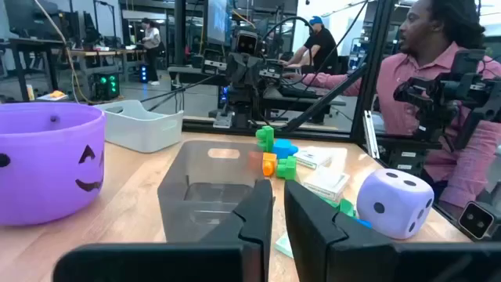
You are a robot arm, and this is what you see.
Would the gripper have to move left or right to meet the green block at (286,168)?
Right.
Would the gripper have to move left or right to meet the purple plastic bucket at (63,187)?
Left.
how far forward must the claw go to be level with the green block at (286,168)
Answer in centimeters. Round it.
36 cm ahead.
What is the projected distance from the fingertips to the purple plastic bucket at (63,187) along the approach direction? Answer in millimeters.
Roughly 184 mm.
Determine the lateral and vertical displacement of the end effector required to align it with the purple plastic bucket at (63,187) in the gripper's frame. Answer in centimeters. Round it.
The gripper should go 25 cm to the left and 11 cm down.
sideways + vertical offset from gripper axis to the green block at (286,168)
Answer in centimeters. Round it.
The in-plane displacement from the gripper axis to the green block at (286,168) amounts to 5 cm to the right and 16 cm down.
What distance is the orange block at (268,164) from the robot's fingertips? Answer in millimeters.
Around 400 mm to the orange block at (268,164).
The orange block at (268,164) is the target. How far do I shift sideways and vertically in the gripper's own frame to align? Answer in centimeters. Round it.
The alignment correction needed for the orange block at (268,164) in the gripper frame is 2 cm to the right and 16 cm down.
